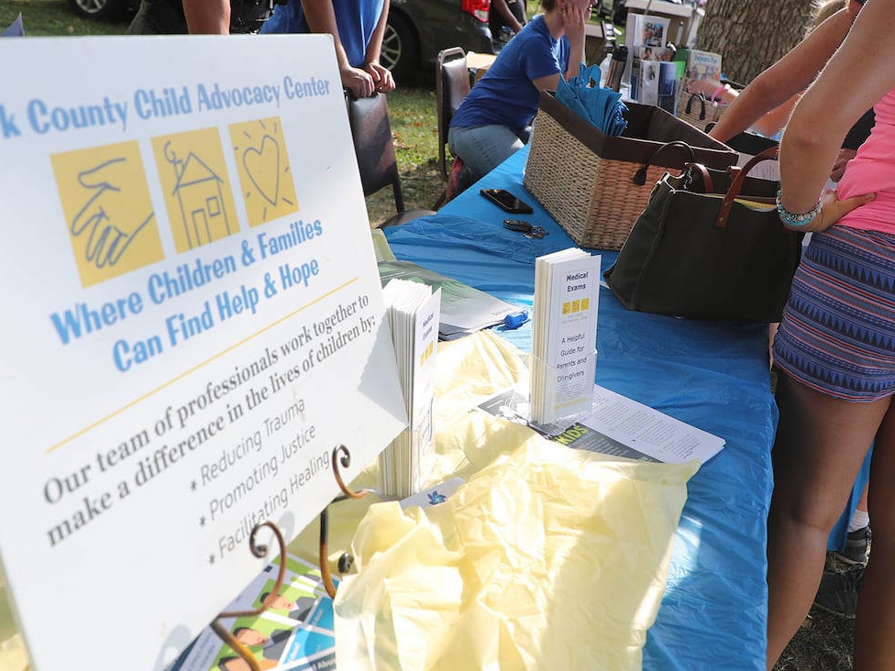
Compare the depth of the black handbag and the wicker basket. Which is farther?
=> The wicker basket
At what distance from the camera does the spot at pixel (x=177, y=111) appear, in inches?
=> 30.7 in
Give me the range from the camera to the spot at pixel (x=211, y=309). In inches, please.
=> 31.2 in
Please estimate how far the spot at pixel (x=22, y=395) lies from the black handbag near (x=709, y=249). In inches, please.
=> 43.4 in
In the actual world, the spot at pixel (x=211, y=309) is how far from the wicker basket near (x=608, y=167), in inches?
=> 43.0 in
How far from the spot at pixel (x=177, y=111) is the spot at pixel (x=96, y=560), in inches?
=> 14.4 in
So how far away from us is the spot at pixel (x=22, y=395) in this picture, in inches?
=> 26.2 in
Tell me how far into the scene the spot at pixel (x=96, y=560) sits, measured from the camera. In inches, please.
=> 27.3 in
